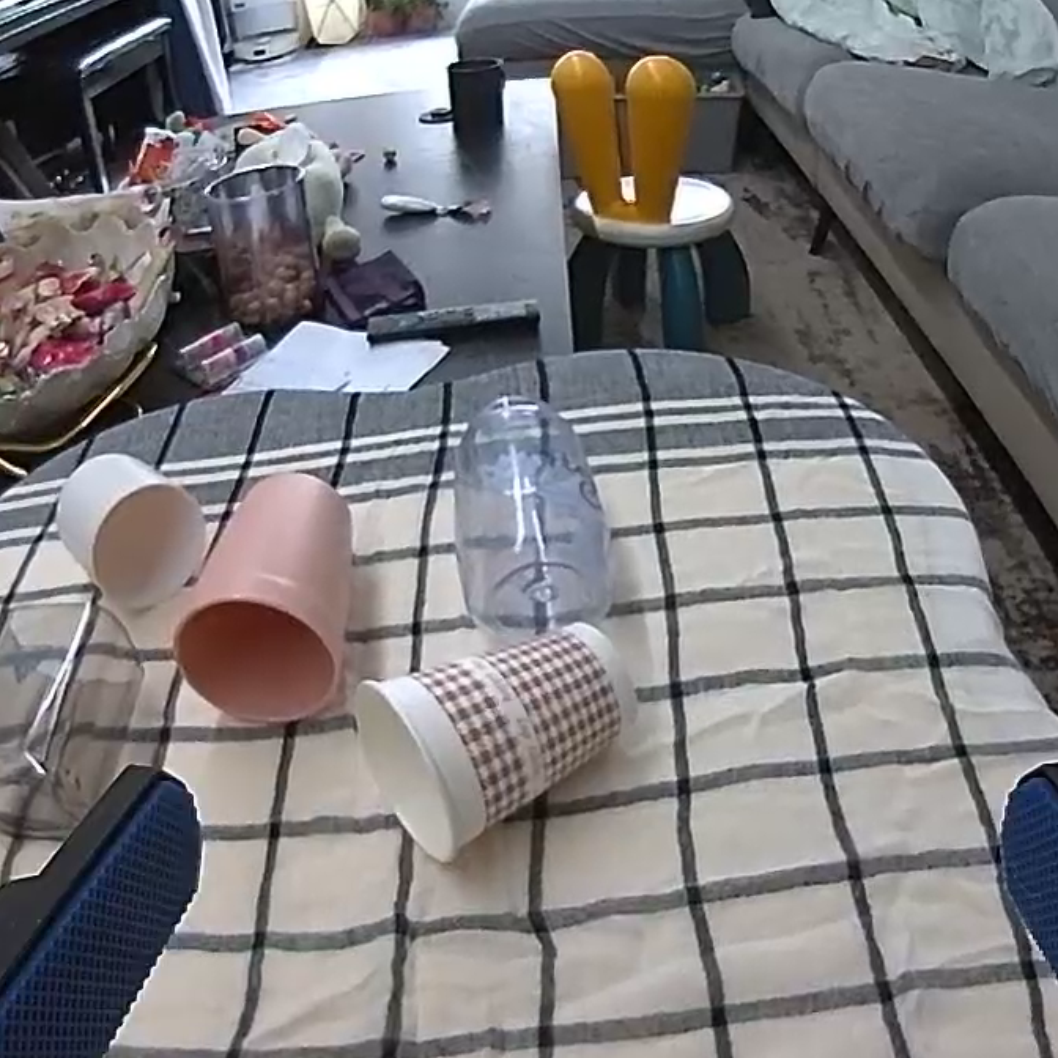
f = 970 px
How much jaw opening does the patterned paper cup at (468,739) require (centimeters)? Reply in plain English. The patterned paper cup at (468,739) has a width of 5.9 cm.
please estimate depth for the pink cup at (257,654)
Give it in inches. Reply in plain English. From where the picture was taken, the pink cup at (257,654) is about 16.5 in away.
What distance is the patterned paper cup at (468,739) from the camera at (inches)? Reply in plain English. The distance between the lens and the patterned paper cup at (468,739) is 13.1 in.
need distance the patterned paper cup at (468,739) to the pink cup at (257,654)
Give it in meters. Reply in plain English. Going straight from the patterned paper cup at (468,739) to the pink cup at (257,654) covers 0.139 m.
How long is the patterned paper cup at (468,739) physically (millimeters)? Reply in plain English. The overall length of the patterned paper cup at (468,739) works out to 110 mm.
